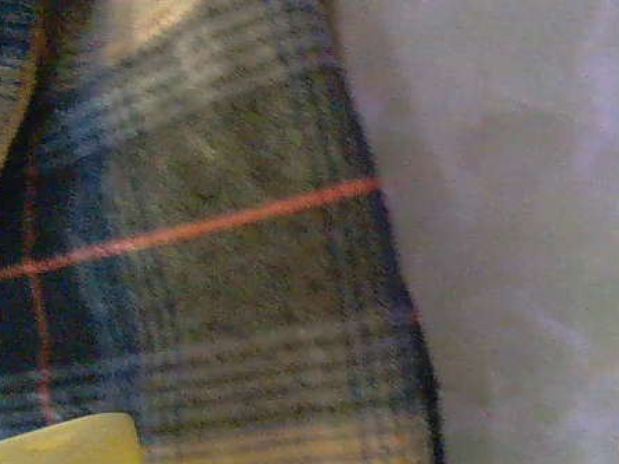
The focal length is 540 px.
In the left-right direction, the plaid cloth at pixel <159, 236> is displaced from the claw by 42 millimetres to the left.
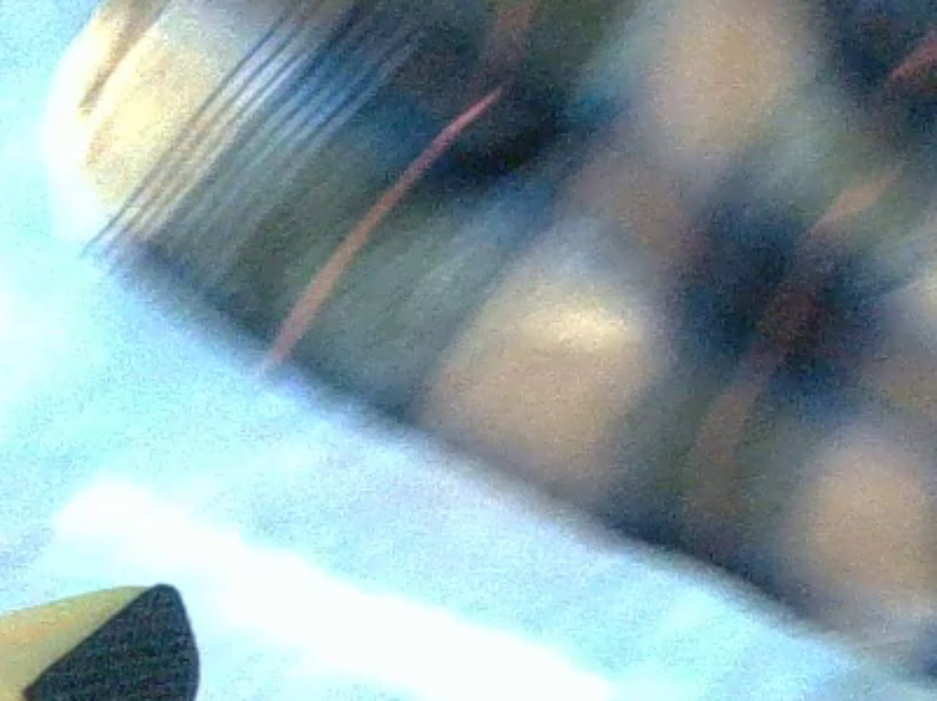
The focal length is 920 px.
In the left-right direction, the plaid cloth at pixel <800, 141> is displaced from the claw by 56 millimetres to the right.
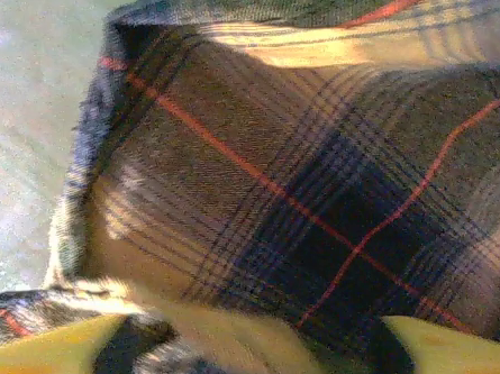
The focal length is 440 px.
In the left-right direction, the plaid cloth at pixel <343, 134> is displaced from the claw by 25 millimetres to the right.
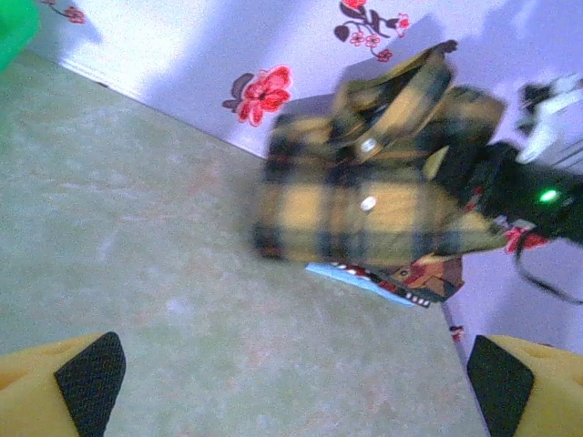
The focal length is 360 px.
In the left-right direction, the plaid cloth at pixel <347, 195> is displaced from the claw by 57 millimetres to the right.
